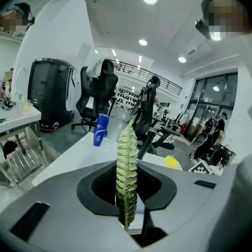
> How far is the green-yellow scrubber seen at (126, 165) from where the picture was taken (meters)? Digits only.
0.08
> Find which of the surface at (142, 75) and the surface at (90, 107) lies farther from the camera.
surface at (142, 75)
> If you measured from the camera, would the surface at (192, 134) or the surface at (87, 110) be closer?
surface at (87, 110)
> From where this photo was taken, how far away is the surface at (182, 66) (meters)? Digits only.
3.56
> Is it the surface at (122, 72) or the surface at (94, 180) that's closer to the camera?
surface at (94, 180)
> Distance from the green-yellow scrubber seen at (126, 165) to the surface at (87, 110) (meters)? Digits only.
1.06
